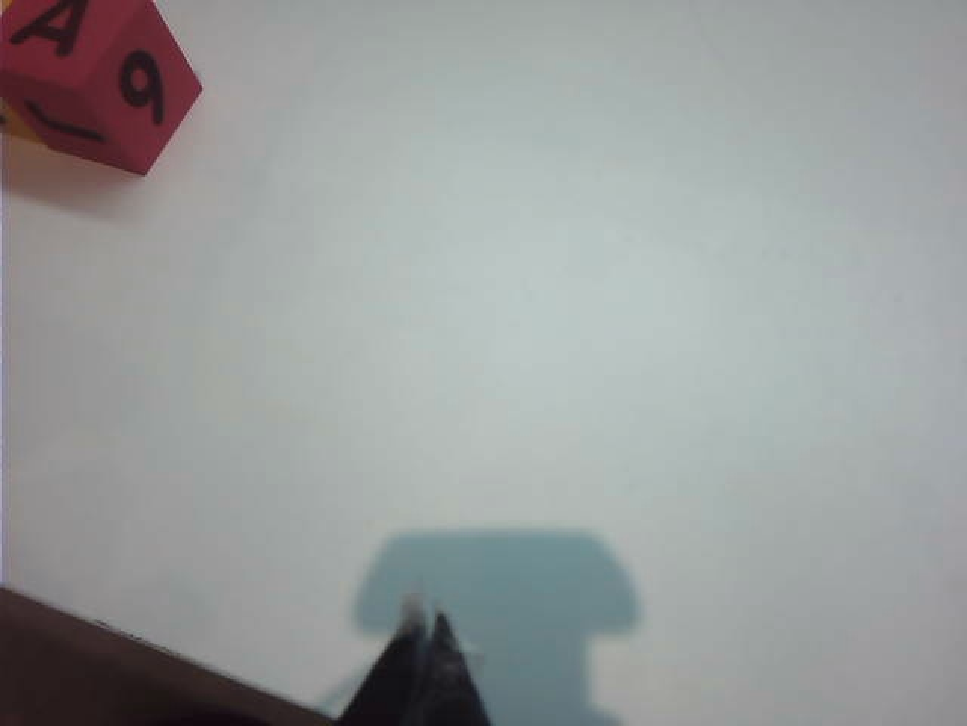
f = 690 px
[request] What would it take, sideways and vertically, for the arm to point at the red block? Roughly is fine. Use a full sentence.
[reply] Before approaching the red block, the arm must first move 0.14 m left and 0.04 m up.
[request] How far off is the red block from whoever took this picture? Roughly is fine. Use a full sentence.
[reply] The estimated depth of the red block from the camera is 0.25 m.
